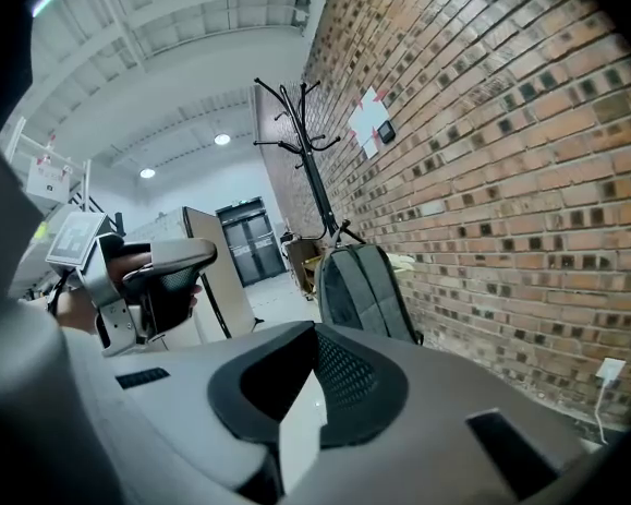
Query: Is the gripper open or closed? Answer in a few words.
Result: It can't be clearly determined.
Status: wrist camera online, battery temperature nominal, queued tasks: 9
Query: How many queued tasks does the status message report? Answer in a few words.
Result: 9 tasks
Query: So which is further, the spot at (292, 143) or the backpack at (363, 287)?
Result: the spot at (292, 143)
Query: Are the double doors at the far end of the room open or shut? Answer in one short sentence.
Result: The double doors are shut.
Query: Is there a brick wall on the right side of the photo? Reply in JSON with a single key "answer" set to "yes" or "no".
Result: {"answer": "yes"}
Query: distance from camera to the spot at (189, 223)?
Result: about 1.54 meters
